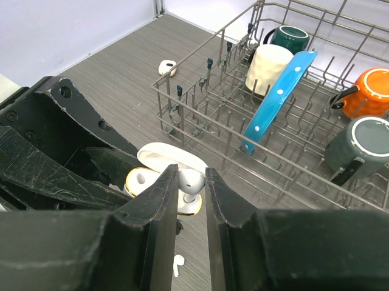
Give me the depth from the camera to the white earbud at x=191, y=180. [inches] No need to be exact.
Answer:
6 in.
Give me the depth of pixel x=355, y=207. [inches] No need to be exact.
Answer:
16 in.
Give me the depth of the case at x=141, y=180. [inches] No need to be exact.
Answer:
6 in.
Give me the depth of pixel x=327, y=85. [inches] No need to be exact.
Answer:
25 in.
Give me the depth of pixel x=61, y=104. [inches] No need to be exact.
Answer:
6 in.
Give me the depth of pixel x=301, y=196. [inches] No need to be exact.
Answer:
18 in.
